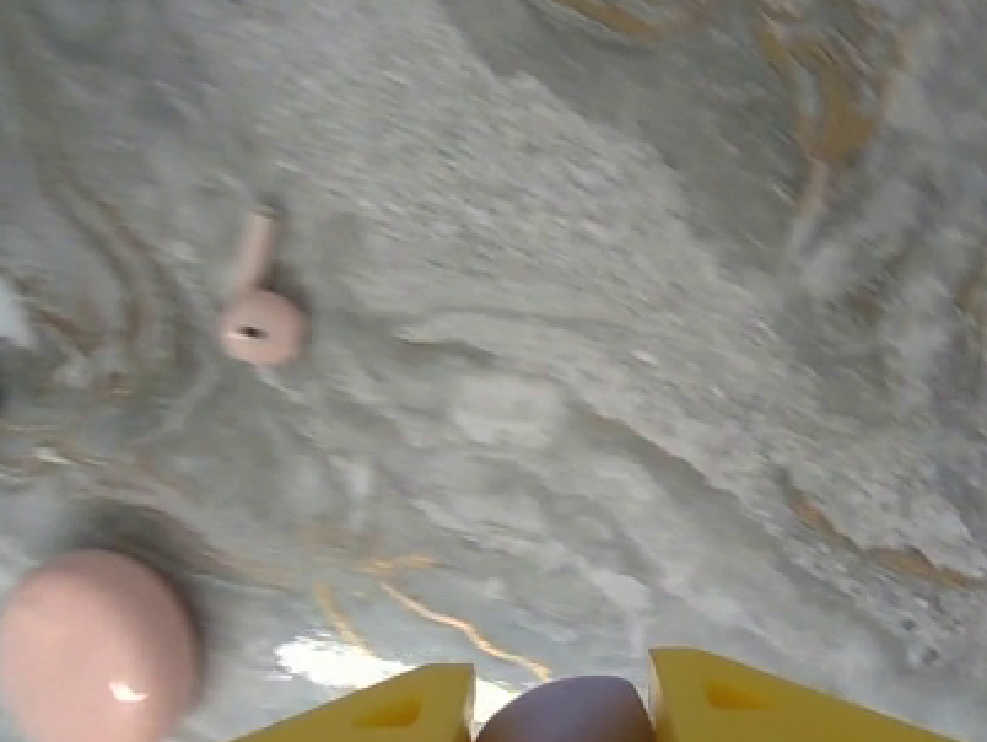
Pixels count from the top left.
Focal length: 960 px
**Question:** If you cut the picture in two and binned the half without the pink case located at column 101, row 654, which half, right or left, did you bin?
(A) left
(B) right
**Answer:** (B)

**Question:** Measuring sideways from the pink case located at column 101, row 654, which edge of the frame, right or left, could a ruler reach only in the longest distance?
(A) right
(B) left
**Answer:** (A)

